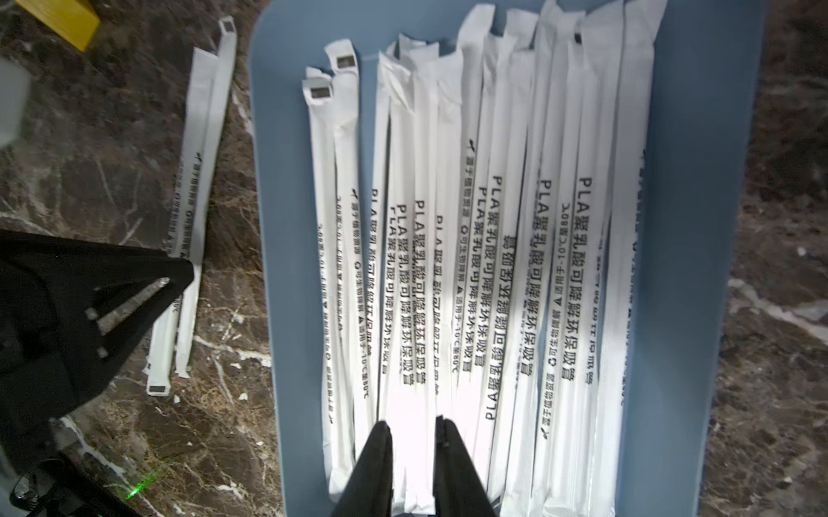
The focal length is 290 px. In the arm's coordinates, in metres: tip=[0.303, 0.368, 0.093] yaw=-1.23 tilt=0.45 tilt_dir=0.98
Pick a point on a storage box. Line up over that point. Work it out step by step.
Storage box: pixel (708, 40)
Going straight down, the gripper lands at: (445, 352)
Offset right in the image: about 0.095 m
Offset up in the image: about 0.124 m
Image right, in the arm's axes = (cos(yaw), sin(yaw)) = (cos(-1.23), sin(-1.23)) = (0.334, -0.942)
Image up, in the arm's axes = (-sin(yaw), cos(yaw)) = (0.942, 0.334)
Move = offset right * image right + offset up * image up = 0.095 * (0.334, -0.942) + 0.124 * (0.942, 0.334) = (0.149, -0.048) m
New position = tip + move = (0.303, 0.368) + (0.149, -0.048) = (0.452, 0.320) m
Distance to move = sqrt(0.149^2 + (-0.048)^2) = 0.157 m
Lined up already (within 0.02 m)? 0.157 >= 0.02, so no
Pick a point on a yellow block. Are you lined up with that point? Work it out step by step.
Yellow block: pixel (70, 17)
Going straight down, the gripper lands at: (445, 352)
Offset right in the image: about -0.263 m
Offset up in the image: about 0.197 m
Image right, in the arm's axes = (cos(yaw), sin(yaw)) = (cos(-1.23), sin(-1.23)) = (0.334, -0.942)
Image up, in the arm's axes = (-sin(yaw), cos(yaw)) = (0.942, 0.334)
Move = offset right * image right + offset up * image up = -0.263 * (0.334, -0.942) + 0.197 * (0.942, 0.334) = (0.098, 0.314) m
New position = tip + move = (0.303, 0.368) + (0.098, 0.314) = (0.401, 0.682) m
Distance to move = sqrt(0.098^2 + 0.314^2) = 0.329 m
Lined up (within 0.02 m)? 0.329 >= 0.02, so no
